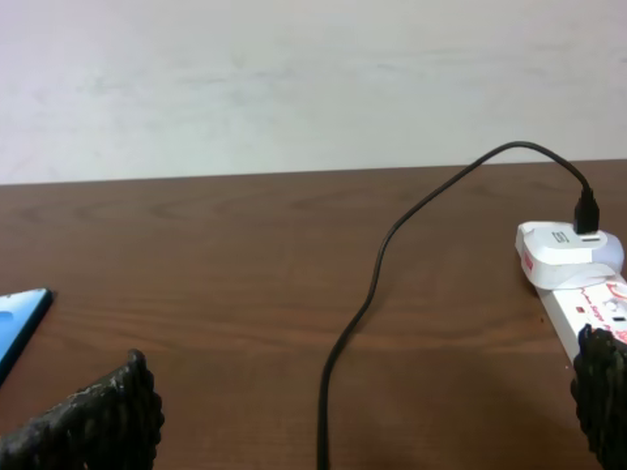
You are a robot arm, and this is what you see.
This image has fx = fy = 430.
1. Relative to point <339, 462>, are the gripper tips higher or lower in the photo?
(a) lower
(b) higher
b
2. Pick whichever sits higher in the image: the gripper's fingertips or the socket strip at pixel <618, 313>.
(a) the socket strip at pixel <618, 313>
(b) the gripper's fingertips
a
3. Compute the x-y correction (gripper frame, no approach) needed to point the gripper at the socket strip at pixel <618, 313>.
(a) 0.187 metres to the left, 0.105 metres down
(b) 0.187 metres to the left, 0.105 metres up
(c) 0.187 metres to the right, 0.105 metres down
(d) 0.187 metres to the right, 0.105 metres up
c
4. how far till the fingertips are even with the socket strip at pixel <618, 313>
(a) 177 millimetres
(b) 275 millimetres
a
